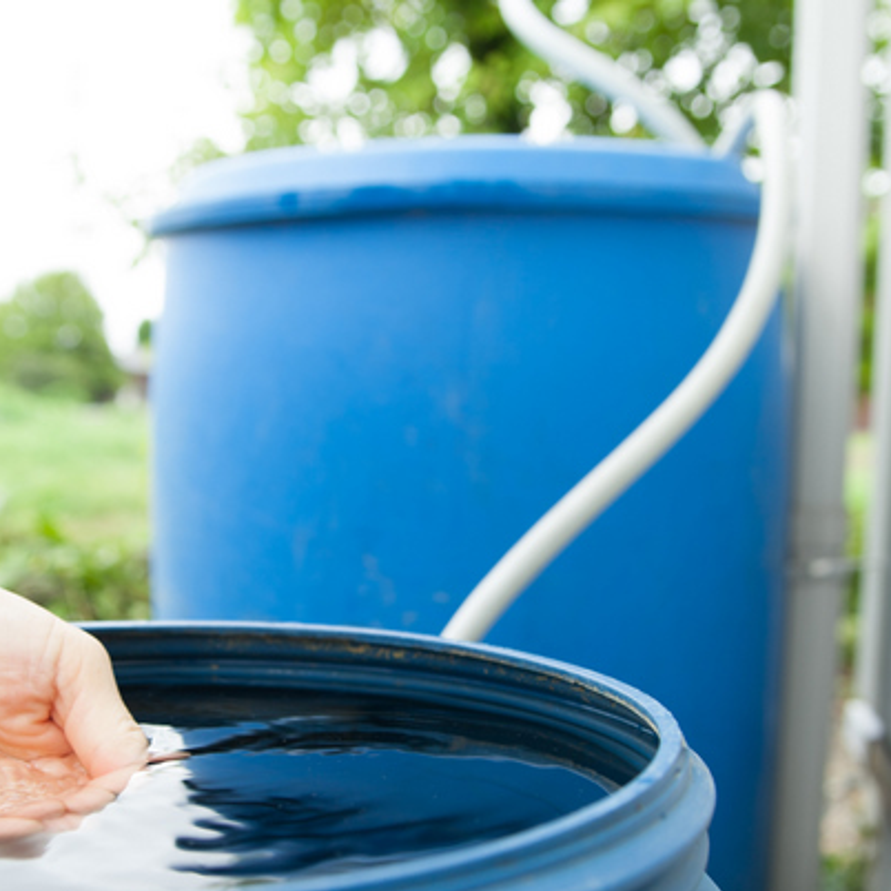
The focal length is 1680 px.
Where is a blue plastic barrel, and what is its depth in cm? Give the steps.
Pixel: (484, 417)
Edges: (165, 211), (776, 617)
Size in pixels = √((776 - 165)² + (617 - 211)²) = 734 px
Real size ≈ 68.2 cm
Distance from the camera = focal length · real size / size in pixels = 1680 · 68.2 / 734 = 156.1 cm
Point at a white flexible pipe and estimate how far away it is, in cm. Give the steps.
Pixel: (670, 408)
Edges: (479, 639), (785, 103)
Size in pixels = √((785 - 479)² + (639 - 103)²) = 617 px
Real size ≈ 49.7 cm
Distance from the camera = focal length · real size / size in pixels = 1680 · 49.7 / 617 = 135.3 cm
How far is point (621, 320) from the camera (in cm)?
154.1
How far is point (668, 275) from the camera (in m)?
1.555
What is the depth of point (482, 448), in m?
1.530
